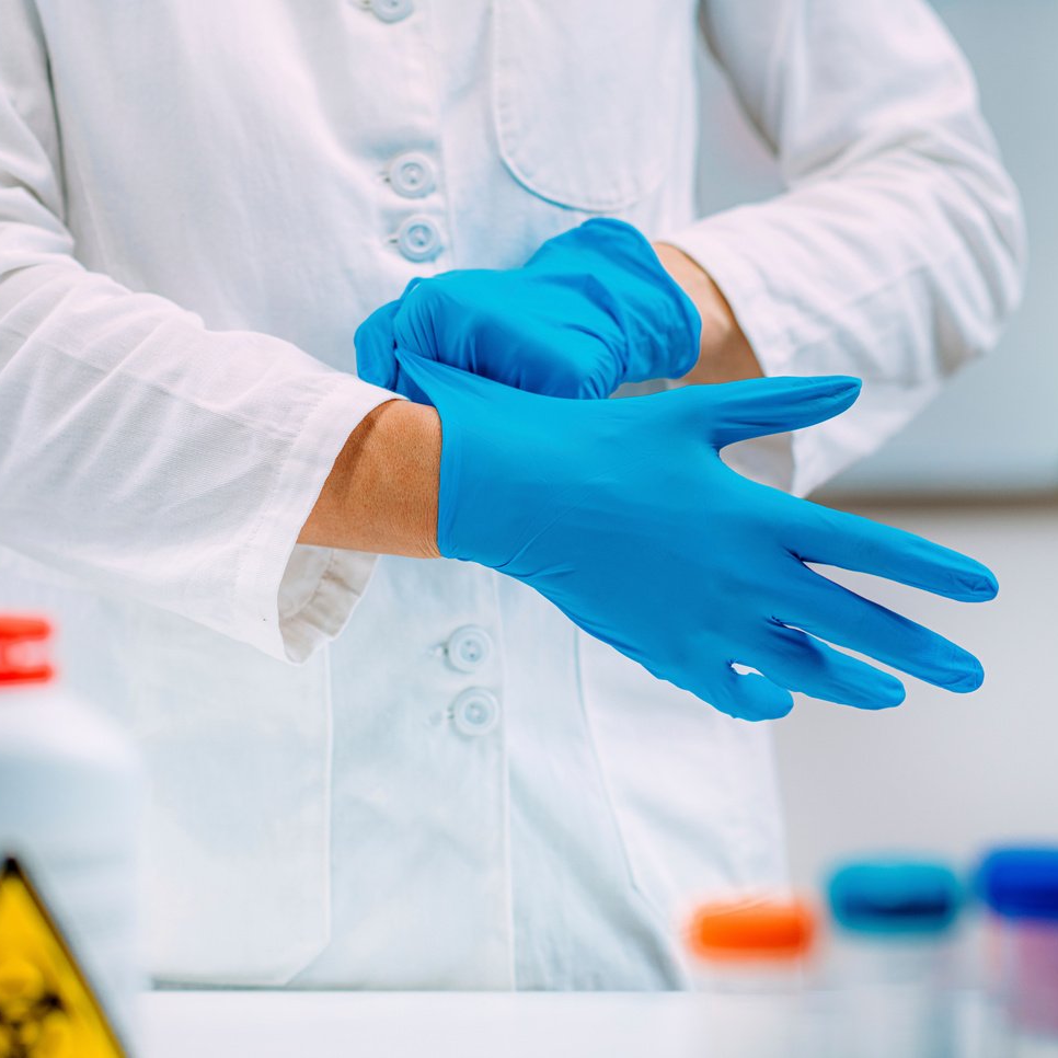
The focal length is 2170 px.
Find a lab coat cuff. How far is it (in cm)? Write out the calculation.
Pixel: (294, 568)
Edge pixels: (278, 657), (342, 375)
Size in the image = sqrt((342 - 278)^2 + (657 - 375)^2) = 289 px
Real size: about 8.9 cm
Depth = focal length * real size / size in the image = 2170 * 8.9 / 289 = 66.8 cm
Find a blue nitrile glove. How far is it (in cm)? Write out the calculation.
Pixel: (688, 537)
Edge pixels: (397, 356), (982, 675)
Size in the image = sqrt((982 - 397)^2 + (675 - 356)^2) = 666 px
Real size: about 20.3 cm
Depth = focal length * real size / size in the image = 2170 * 20.3 / 666 = 66.1 cm
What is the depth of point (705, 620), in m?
0.66
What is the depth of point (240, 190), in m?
0.76
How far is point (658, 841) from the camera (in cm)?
78.7
